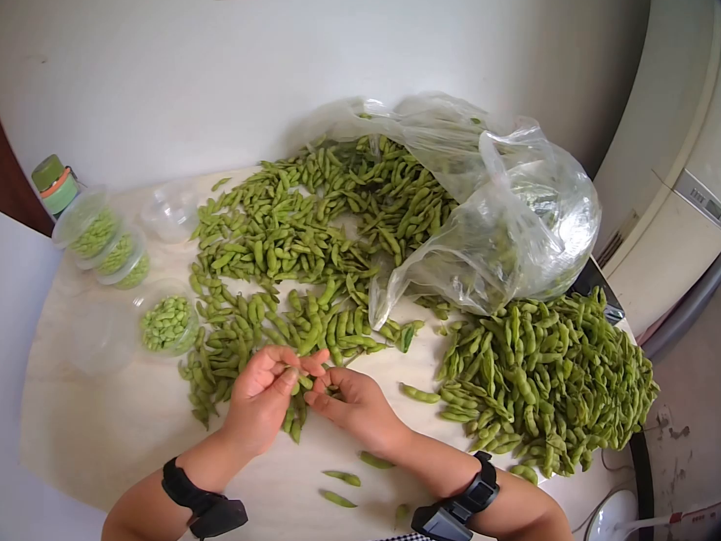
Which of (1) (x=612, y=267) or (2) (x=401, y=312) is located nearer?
(2) (x=401, y=312)

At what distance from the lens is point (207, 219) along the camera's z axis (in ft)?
1.63

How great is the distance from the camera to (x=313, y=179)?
56.1 cm

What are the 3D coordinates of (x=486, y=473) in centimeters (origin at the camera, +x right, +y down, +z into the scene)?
(13.3, 21.0, 23.8)

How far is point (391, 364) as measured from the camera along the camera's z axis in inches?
14.64

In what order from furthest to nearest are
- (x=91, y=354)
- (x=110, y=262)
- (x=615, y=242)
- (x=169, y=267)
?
1. (x=615, y=242)
2. (x=169, y=267)
3. (x=110, y=262)
4. (x=91, y=354)

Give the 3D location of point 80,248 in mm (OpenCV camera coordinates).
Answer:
(-383, -25, 276)

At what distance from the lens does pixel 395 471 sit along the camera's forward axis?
0.29 meters

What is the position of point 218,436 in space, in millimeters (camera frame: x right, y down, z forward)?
(-136, 165, 237)

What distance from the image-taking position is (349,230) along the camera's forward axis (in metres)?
0.51

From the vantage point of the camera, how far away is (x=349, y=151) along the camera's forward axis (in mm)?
556

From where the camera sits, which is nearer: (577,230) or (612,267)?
(577,230)

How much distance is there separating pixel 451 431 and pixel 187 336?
1.160 feet

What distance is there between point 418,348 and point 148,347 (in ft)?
1.20

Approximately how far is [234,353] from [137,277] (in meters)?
0.23

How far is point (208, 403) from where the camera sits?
317mm

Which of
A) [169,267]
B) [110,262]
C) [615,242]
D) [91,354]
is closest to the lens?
[91,354]

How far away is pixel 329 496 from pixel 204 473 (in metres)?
0.14

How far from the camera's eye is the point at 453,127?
1.530 feet

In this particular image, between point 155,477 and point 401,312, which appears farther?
point 401,312

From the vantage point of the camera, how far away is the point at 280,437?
30.6cm

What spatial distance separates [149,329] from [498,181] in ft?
1.55

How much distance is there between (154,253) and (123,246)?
95mm
